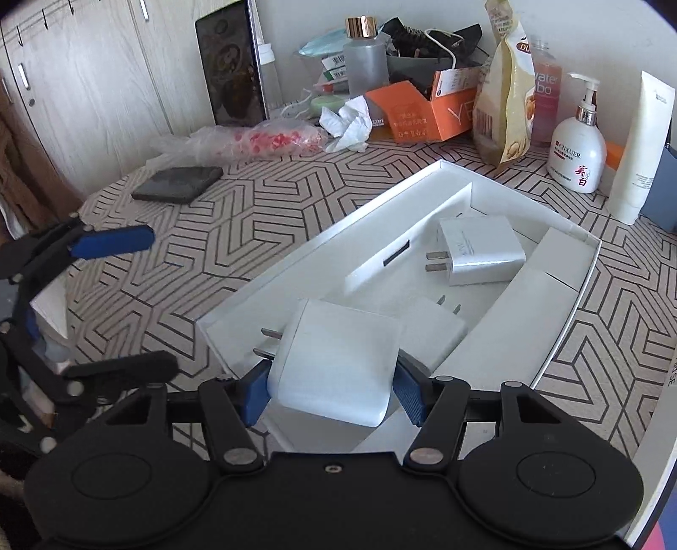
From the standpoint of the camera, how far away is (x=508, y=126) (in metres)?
0.255

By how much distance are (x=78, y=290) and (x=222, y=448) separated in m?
0.391

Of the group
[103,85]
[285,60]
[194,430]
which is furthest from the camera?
[285,60]

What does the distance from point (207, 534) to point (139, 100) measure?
1.020 m

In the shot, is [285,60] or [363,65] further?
[285,60]

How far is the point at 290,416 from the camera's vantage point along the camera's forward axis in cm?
17.9

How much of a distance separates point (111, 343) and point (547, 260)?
37.4 cm

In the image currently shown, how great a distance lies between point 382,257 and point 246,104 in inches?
15.91

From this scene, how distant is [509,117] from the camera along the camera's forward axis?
0.249m

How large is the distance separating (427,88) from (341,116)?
0.118m

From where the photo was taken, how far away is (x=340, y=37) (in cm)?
35.9

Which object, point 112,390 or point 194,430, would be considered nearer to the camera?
point 112,390

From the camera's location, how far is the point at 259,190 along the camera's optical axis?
0.361 metres

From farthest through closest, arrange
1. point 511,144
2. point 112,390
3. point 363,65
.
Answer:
point 363,65, point 511,144, point 112,390

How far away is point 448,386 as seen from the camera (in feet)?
0.298

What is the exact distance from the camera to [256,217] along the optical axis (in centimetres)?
32.3

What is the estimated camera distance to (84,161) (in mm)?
654

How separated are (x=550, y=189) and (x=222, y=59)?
0.532 m

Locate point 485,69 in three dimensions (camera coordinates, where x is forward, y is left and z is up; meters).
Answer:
(0.293, -0.196, 0.289)

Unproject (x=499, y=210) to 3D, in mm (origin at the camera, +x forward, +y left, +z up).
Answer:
(253, -153, 77)

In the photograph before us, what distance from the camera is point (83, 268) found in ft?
1.086

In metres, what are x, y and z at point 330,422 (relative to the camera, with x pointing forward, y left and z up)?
(0.175, 0.001, -0.075)

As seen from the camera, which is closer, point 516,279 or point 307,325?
point 307,325
